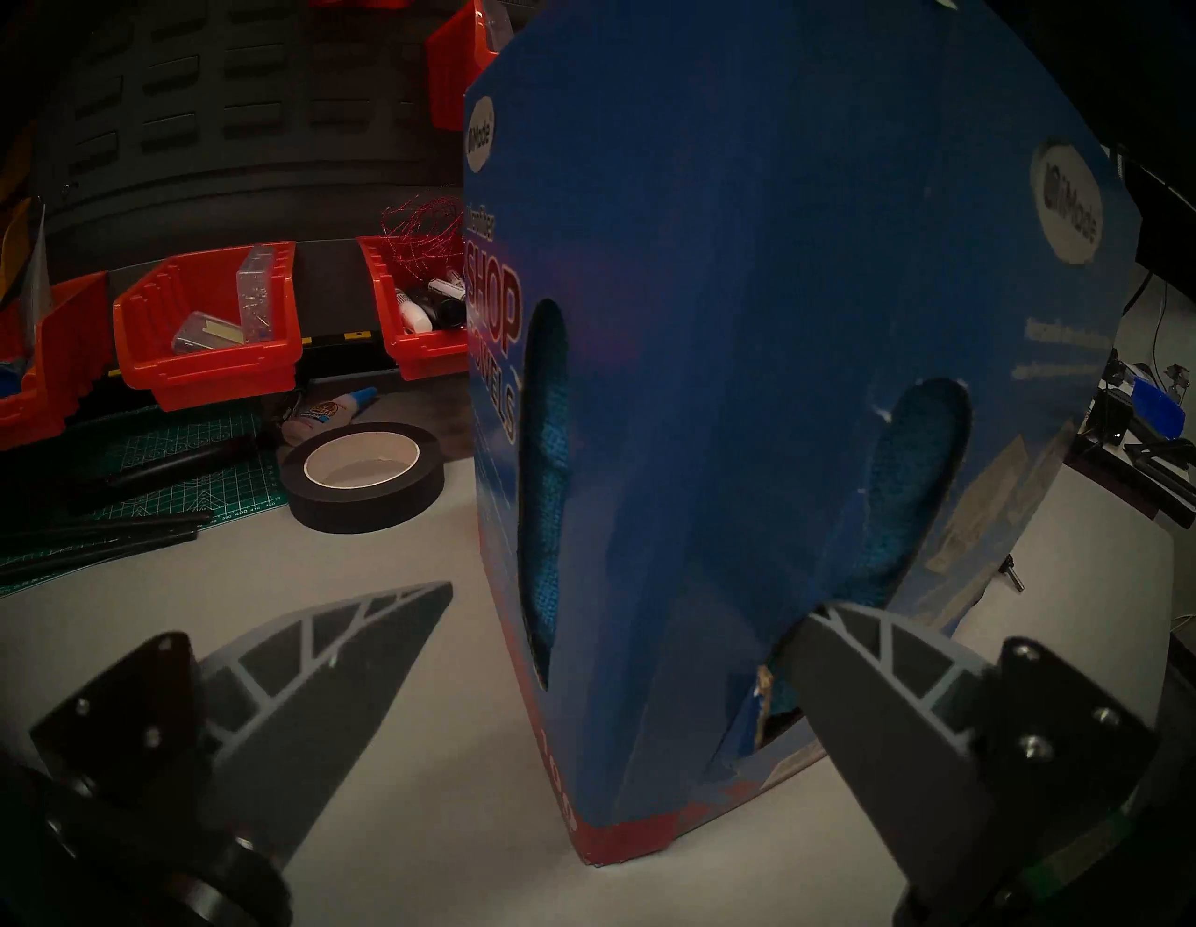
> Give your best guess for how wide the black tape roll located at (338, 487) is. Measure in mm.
Close to 103 millimeters.
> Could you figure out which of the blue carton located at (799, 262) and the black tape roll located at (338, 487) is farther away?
The black tape roll is further.
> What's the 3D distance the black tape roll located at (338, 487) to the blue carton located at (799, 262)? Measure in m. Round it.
Straight line: 0.30 meters.
